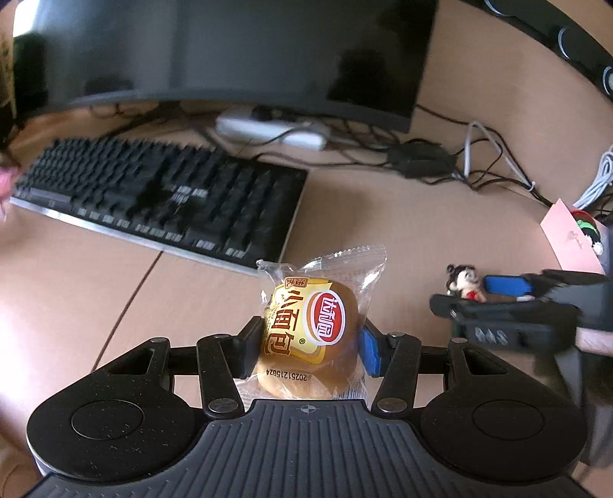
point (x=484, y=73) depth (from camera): 32.1 cm
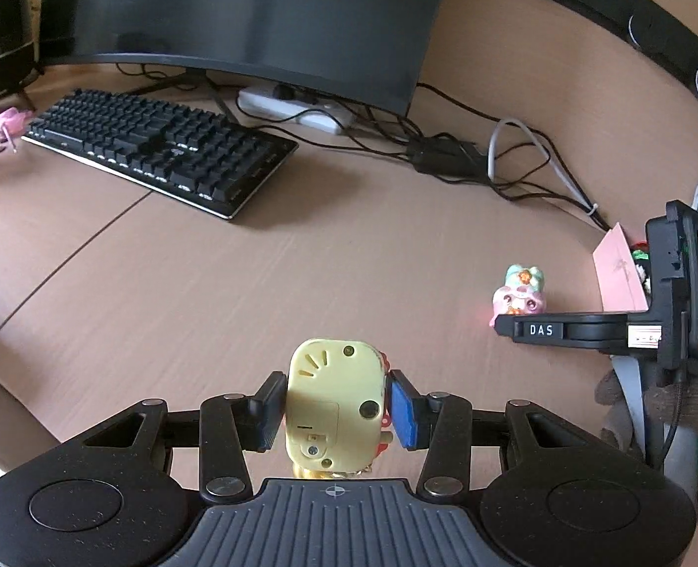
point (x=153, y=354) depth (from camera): 22.8 cm
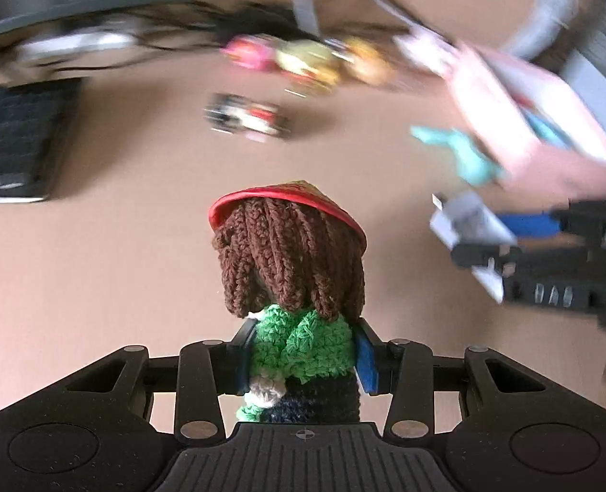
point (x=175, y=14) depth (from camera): 38.1 cm
